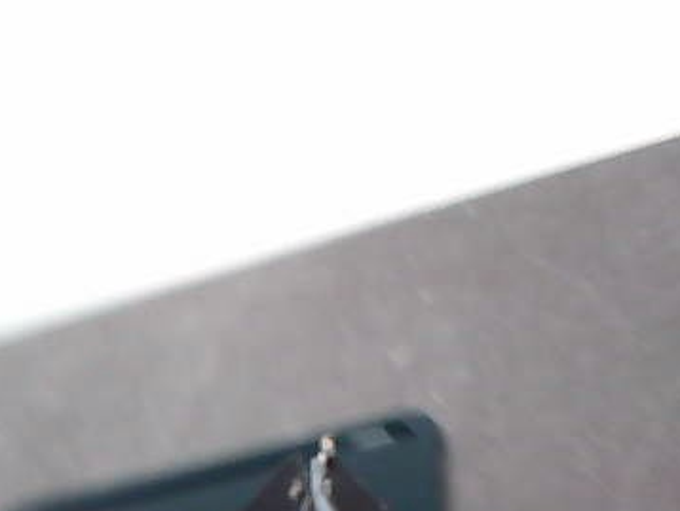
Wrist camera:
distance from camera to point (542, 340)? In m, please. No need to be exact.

0.50 meters

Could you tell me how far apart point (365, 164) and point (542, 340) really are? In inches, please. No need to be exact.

13 inches

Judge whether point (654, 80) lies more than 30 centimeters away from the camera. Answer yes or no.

yes

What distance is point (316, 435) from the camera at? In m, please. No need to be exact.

0.48 meters

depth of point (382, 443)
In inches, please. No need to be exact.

17 inches

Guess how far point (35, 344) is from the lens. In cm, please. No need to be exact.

82 centimeters

